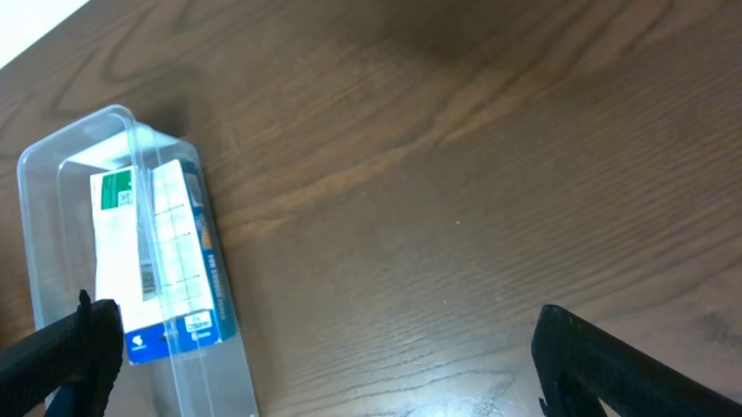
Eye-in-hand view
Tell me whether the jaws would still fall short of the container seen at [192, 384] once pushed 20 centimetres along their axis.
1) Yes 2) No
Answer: 2) No
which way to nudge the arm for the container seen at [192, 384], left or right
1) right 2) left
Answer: 2) left
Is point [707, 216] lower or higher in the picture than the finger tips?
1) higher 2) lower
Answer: 1) higher
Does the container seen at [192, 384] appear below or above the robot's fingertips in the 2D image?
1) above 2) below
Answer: 2) below
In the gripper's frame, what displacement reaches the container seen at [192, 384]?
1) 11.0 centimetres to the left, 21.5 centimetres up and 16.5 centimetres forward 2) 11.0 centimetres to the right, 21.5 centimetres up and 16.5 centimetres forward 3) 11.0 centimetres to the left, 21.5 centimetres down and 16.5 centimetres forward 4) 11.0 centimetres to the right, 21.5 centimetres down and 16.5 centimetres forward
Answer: 3) 11.0 centimetres to the left, 21.5 centimetres down and 16.5 centimetres forward
